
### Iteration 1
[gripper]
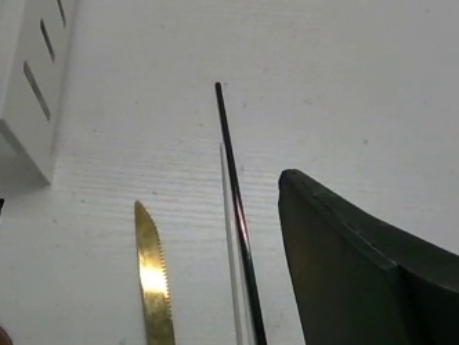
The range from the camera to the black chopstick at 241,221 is 13.9 inches.
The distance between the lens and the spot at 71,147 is 13.6 inches.

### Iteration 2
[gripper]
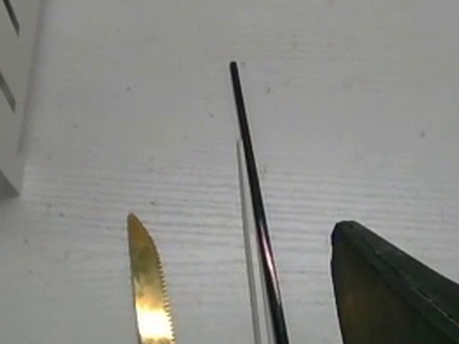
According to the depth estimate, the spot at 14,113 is 12.1 inches from the camera.
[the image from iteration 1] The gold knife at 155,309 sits 13.1 inches from the camera.

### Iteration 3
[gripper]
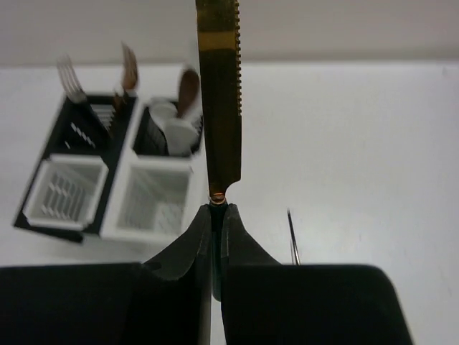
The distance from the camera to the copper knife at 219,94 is 4.0 inches.
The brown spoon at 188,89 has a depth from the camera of 13.1 inches.
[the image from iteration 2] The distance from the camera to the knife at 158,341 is 12.8 inches.
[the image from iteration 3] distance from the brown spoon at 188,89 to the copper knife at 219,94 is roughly 9.7 inches
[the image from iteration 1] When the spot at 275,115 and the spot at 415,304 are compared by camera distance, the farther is the spot at 275,115.
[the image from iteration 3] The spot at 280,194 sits 17.2 inches from the camera.
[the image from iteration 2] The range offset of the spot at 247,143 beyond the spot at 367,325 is 9.1 inches.
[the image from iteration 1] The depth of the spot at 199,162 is 14.1 inches.
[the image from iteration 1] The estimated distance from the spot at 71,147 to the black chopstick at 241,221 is 4.7 inches.
